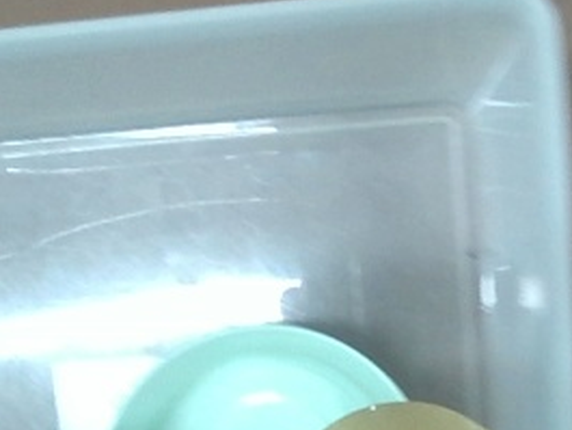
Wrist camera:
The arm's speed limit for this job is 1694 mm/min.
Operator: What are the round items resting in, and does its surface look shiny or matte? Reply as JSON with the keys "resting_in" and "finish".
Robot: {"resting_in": "a pale grey tray or bin", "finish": "shiny"}
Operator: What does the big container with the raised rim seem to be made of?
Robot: It seems to be made of smooth, shiny plastic.
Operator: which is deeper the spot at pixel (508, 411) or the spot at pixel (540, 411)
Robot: the spot at pixel (508, 411)
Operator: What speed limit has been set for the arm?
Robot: The arm's speed limit is set to 1694 mm/min.
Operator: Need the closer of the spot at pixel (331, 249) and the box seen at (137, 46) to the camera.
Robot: the box seen at (137, 46)
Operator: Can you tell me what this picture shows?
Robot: It shows the corner of a shiny pale grey bin with a mint-green round dish and part of a yellowish-tan round object at the bottom of the view.
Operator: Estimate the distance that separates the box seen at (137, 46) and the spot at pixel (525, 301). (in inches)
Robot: roughly 5.8 inches
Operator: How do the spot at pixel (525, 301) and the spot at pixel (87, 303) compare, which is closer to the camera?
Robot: the spot at pixel (525, 301)
